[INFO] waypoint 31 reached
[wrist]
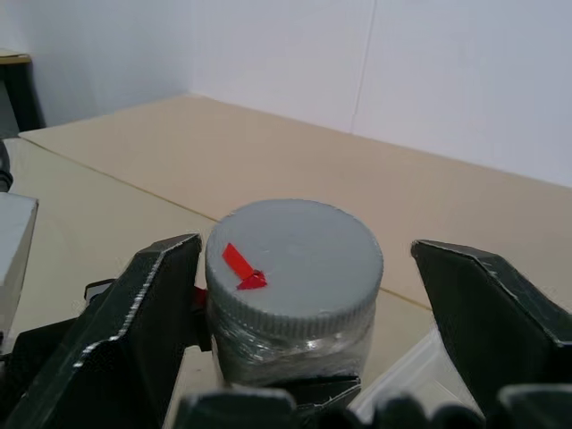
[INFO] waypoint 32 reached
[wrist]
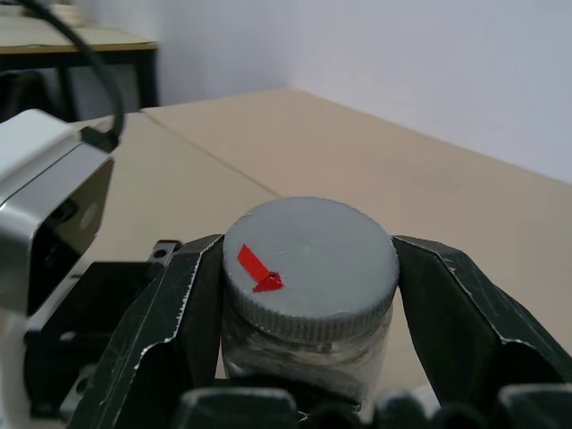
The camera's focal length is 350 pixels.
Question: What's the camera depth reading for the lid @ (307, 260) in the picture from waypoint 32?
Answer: Around 3.4 inches

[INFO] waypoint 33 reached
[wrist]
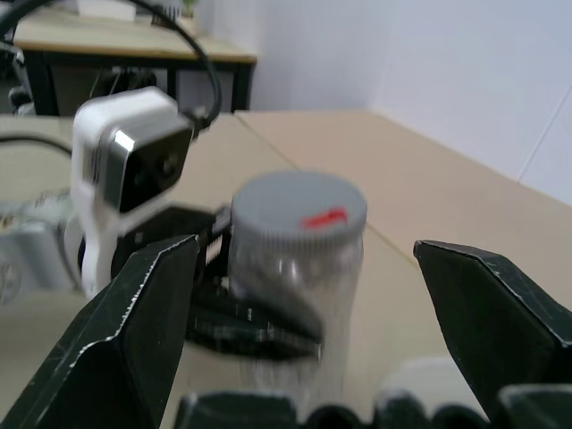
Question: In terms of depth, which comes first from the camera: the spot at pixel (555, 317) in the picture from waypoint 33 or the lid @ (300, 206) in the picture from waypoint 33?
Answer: The spot at pixel (555, 317) in the picture from waypoint 33

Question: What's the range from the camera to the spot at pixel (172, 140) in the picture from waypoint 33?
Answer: Around 5.8 inches

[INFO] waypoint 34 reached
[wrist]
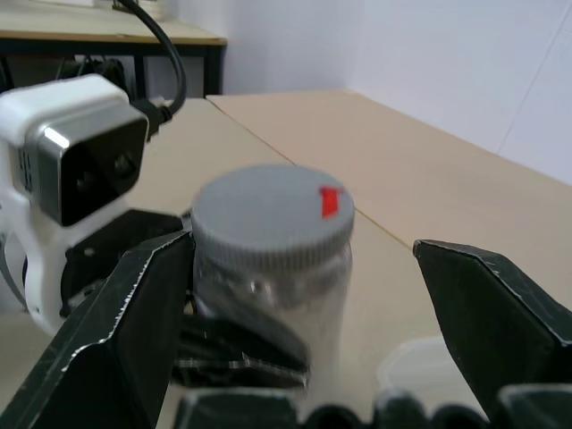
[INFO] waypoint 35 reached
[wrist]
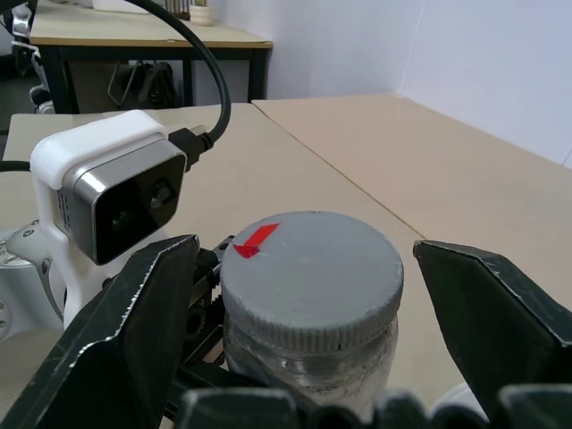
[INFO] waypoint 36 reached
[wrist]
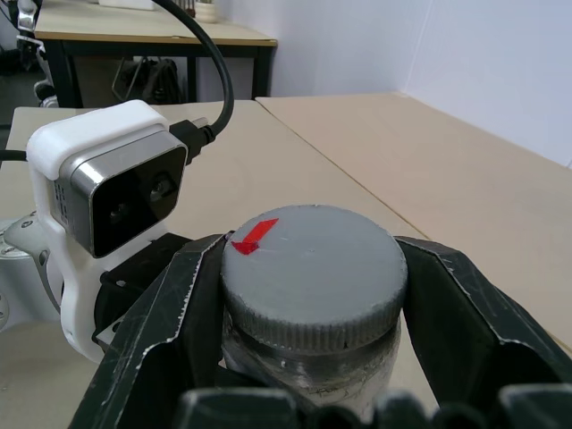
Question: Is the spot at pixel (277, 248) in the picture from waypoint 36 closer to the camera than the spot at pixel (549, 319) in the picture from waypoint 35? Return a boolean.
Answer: False

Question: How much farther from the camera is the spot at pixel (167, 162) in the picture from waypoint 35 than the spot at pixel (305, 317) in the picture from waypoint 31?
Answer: 2.2 inches

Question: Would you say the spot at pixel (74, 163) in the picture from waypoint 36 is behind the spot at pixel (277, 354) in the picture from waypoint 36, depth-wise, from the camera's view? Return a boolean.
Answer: True

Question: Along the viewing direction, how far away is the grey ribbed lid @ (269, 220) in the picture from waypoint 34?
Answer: Around 3.7 inches

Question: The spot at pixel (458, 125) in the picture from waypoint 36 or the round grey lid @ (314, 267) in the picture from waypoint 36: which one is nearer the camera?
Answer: The round grey lid @ (314, 267) in the picture from waypoint 36

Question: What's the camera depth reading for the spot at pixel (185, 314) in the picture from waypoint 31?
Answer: Around 3.2 inches

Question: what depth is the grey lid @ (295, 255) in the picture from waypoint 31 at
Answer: Around 3.2 inches

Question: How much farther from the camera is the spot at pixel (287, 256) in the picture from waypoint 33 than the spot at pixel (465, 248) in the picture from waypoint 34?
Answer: 1.1 inches

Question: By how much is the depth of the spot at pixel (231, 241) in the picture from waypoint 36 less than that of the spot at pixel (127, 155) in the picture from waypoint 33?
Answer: 1.4 inches

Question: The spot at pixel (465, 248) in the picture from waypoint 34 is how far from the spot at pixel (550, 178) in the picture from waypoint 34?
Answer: Around 25.0 inches

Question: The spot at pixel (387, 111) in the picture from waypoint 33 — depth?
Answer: Around 33.4 inches

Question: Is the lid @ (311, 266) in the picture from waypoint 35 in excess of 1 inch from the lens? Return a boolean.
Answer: True

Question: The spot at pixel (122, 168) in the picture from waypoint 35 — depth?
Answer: Around 4.4 inches

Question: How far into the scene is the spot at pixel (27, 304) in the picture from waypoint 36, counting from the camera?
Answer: Around 7.1 inches

